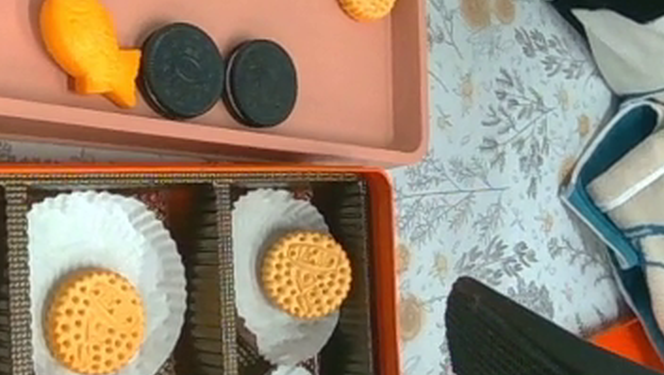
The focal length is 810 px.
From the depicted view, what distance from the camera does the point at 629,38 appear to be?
26.63 inches

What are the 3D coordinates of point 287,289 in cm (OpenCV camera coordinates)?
(-2.6, 5.5, 43.8)

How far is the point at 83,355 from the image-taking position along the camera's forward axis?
352 millimetres

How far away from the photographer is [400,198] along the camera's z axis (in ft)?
1.790

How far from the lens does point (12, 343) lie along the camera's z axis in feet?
0.984

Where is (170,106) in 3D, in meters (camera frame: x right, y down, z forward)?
(-0.077, -0.038, 0.378)

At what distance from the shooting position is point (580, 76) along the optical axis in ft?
2.397

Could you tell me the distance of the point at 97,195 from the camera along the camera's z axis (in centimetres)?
35.8

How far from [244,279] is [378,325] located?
0.079 meters

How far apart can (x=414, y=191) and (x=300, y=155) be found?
143mm

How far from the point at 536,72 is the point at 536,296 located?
179mm

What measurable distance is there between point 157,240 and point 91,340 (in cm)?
5.7

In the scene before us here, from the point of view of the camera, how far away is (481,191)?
614 mm

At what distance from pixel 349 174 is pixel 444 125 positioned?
0.158m

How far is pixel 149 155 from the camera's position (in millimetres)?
394

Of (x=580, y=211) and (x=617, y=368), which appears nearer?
(x=617, y=368)

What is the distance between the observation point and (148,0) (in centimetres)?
38.8

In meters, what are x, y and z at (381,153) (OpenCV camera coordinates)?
(0.027, -0.020, 0.477)

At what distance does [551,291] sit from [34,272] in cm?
45.5
